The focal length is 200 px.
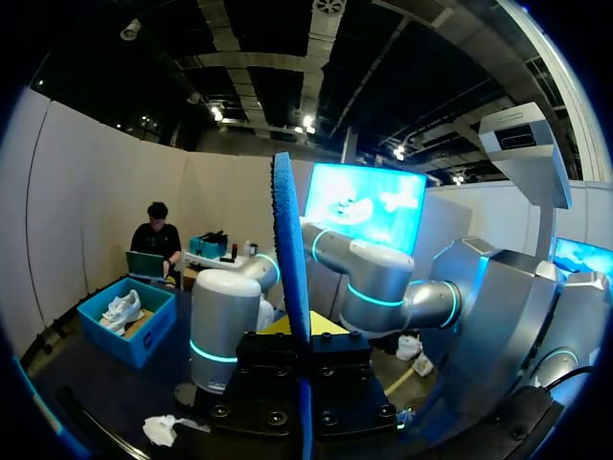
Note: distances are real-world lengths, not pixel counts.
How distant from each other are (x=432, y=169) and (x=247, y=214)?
240.04 inches

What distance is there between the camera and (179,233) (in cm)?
254.3

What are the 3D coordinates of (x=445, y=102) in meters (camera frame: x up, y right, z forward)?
(2.818, 2.995, 2.809)

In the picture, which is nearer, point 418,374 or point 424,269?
point 418,374

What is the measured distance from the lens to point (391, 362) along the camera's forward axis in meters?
1.745

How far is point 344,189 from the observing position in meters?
1.727

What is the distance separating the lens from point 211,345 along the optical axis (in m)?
0.217

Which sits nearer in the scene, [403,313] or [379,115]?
[403,313]

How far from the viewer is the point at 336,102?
13.493ft

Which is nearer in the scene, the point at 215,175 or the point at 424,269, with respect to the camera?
the point at 424,269

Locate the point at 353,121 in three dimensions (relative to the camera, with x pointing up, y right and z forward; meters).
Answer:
(3.071, 1.328, 4.761)

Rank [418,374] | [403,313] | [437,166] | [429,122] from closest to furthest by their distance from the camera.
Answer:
[403,313] → [418,374] → [429,122] → [437,166]

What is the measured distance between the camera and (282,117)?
5.057m

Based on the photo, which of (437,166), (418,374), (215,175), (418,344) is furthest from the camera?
(437,166)

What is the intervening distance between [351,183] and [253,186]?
4.112ft

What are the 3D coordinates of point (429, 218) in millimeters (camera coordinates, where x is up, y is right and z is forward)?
(192, 1521, 2134)

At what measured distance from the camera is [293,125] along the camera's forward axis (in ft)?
17.630

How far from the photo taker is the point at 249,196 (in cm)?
240.0

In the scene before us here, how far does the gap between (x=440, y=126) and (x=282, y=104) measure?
4.120 metres

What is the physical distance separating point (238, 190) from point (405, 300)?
7.880 feet

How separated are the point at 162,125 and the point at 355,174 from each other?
5.695 meters

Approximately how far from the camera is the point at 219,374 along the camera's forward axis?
0.216 metres

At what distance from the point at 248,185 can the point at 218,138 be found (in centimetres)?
491.6
